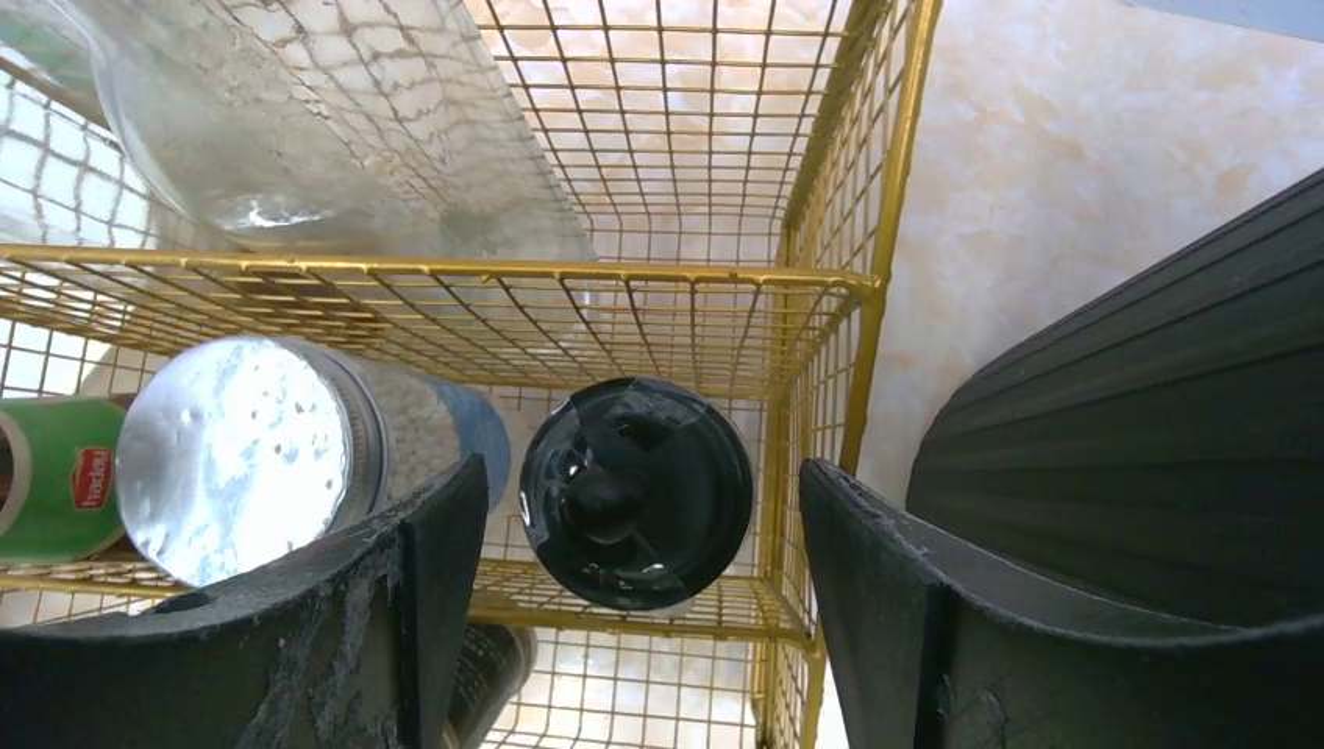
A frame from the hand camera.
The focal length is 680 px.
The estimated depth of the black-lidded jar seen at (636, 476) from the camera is 0.172 m.
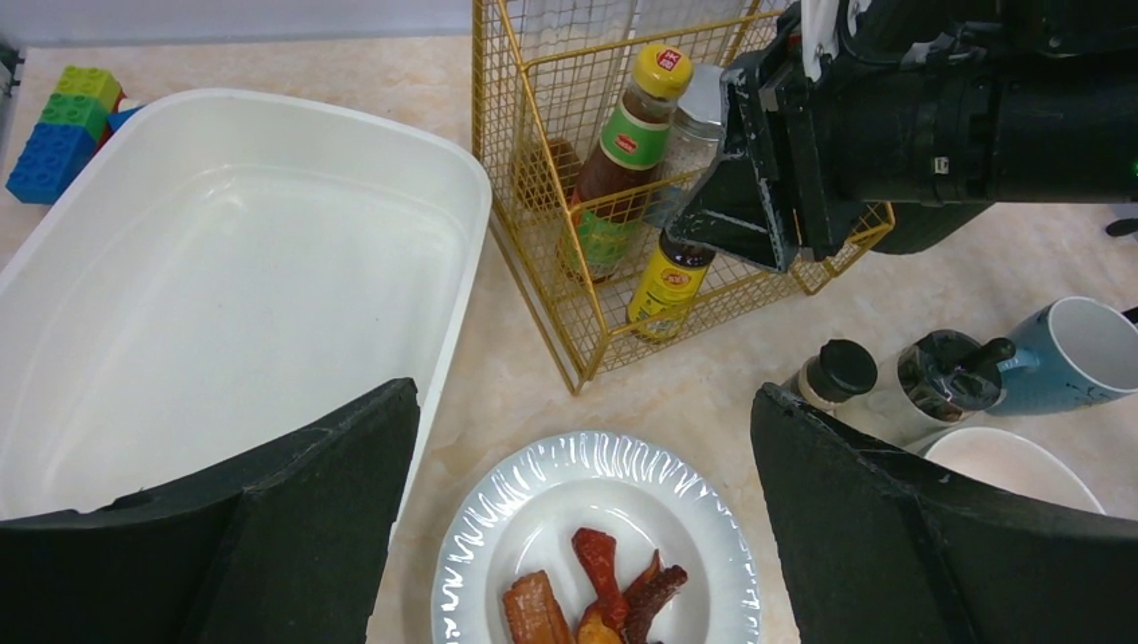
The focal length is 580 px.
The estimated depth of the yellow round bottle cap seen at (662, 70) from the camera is 0.313 m.
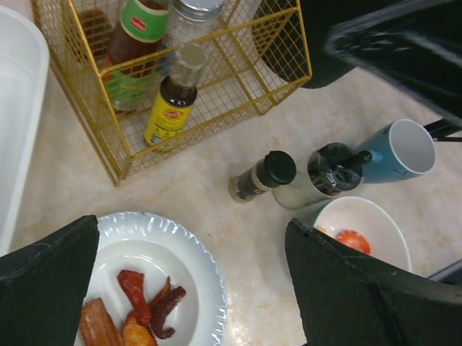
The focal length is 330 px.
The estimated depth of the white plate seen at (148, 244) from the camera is 0.382 m.
